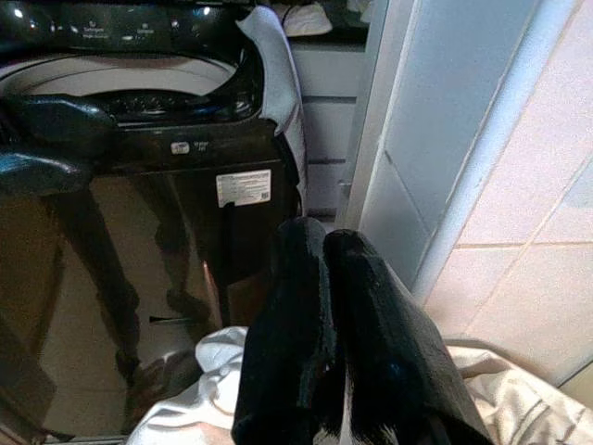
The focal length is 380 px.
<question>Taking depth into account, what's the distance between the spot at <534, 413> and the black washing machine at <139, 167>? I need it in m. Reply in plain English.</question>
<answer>Straight-line distance, the spot at <534, 413> to the black washing machine at <139, 167>: 0.437 metres.</answer>
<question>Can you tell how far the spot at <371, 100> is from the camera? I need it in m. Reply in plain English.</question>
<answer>The camera is separated from the spot at <371, 100> by 0.336 metres.</answer>
